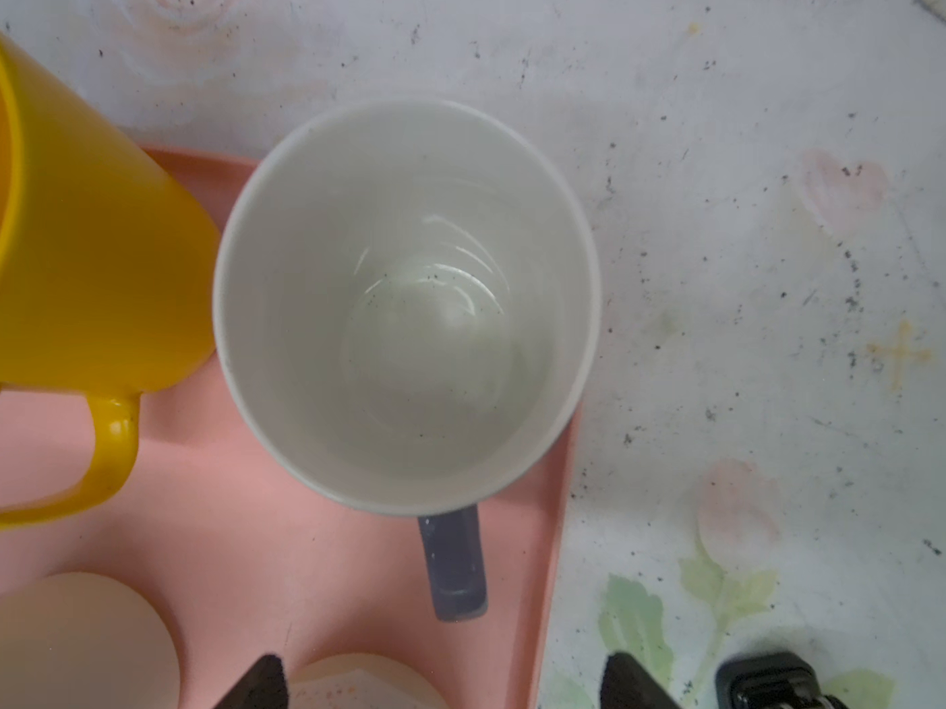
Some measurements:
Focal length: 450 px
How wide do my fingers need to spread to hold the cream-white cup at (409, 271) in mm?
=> 84
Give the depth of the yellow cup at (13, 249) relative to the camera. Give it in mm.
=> 91
